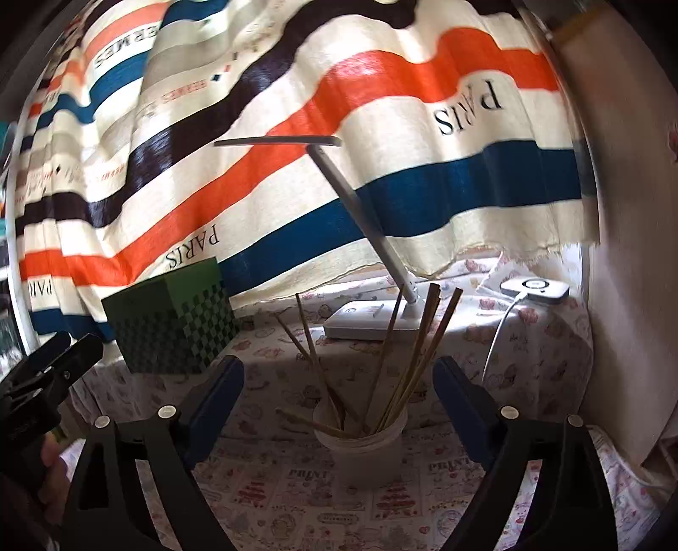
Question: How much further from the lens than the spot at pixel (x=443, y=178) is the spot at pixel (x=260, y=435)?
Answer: approximately 8.9 cm

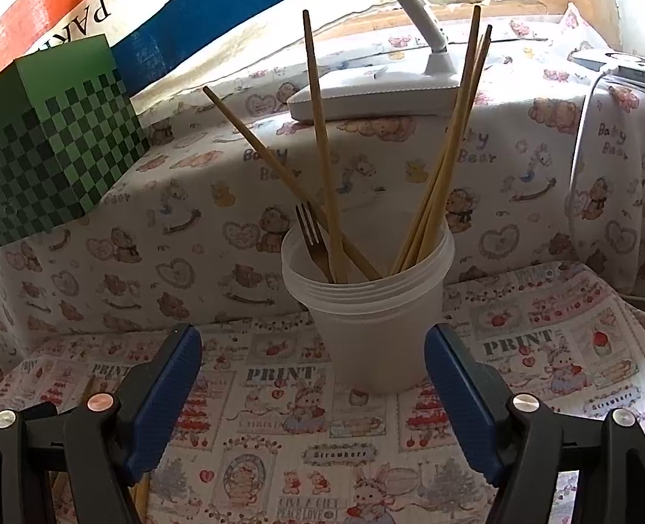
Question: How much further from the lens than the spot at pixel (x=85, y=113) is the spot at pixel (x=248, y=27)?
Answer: approximately 3.8 cm

